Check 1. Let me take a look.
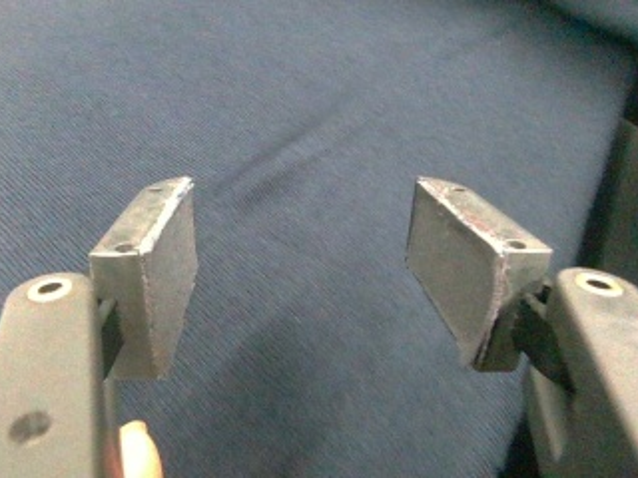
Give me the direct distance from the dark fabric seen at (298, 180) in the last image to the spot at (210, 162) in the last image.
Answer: 36 millimeters.
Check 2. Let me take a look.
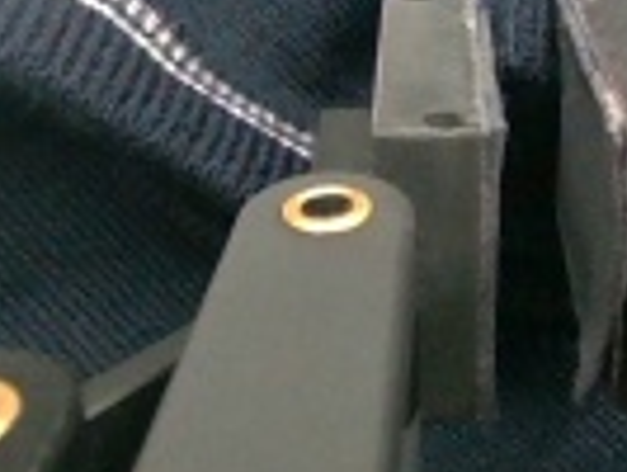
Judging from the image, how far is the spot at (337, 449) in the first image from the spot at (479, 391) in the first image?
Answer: 49 millimeters.
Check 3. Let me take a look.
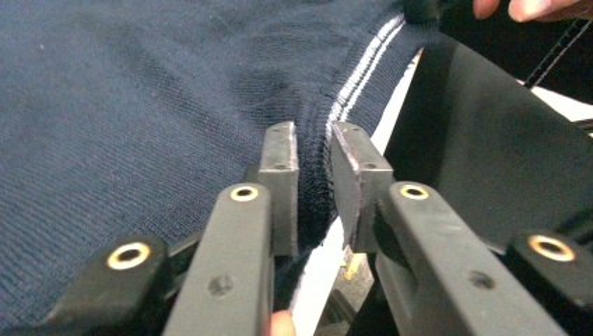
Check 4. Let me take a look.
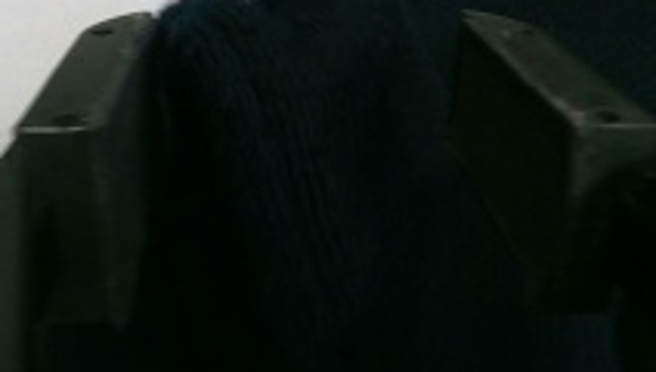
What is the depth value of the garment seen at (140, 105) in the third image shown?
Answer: 141 millimeters.
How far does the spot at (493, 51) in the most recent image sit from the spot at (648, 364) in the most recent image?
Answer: 46 millimeters.
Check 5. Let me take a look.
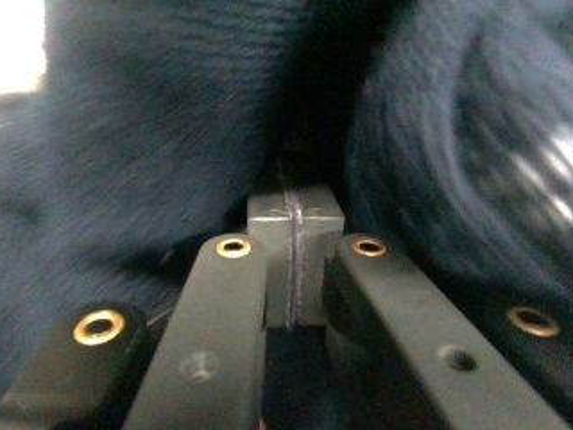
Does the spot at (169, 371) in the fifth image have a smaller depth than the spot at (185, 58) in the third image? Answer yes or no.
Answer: Yes.
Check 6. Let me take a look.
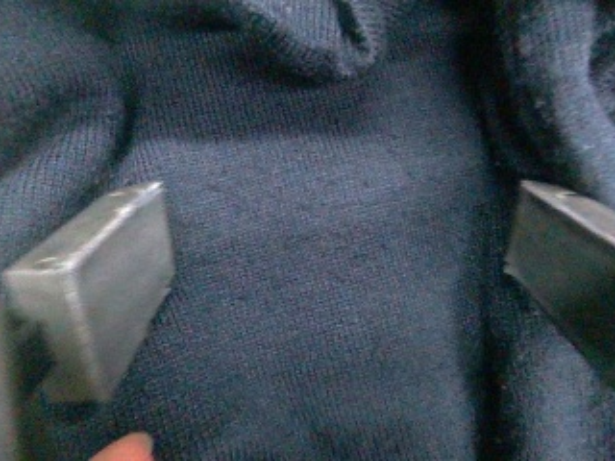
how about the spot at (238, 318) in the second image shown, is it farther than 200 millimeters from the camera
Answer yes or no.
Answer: No.
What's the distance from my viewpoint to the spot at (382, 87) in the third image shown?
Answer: 154 millimeters.
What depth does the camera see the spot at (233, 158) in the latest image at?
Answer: 114 millimeters.
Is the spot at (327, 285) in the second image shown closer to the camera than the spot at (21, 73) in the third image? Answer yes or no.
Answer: Yes.
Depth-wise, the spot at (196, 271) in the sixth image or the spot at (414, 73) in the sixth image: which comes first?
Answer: The spot at (196, 271) in the sixth image.
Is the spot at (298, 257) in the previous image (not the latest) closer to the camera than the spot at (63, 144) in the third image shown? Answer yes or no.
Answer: Yes.
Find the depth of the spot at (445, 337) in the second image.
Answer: 91 millimeters.
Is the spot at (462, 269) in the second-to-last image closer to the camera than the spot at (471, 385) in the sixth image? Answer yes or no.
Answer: Yes.
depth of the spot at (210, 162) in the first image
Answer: 170 millimeters.
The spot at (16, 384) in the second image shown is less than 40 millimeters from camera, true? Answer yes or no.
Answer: No.
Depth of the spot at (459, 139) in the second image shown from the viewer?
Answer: 84 millimeters.
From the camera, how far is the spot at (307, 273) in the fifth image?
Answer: 93 millimeters.
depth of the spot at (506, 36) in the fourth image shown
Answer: 103 millimeters.
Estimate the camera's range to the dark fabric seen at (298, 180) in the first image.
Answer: 174 millimeters.
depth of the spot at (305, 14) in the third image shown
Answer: 179 millimeters.
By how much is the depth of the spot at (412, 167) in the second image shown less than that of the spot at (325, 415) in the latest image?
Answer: 26 millimeters.
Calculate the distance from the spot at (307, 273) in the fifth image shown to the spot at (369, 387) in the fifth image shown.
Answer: 31 millimeters.
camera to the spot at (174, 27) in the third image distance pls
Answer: 174 millimeters.
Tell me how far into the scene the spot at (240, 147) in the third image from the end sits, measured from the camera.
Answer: 104 millimeters.
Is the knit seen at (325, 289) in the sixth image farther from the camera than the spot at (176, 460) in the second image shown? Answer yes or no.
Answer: Yes.
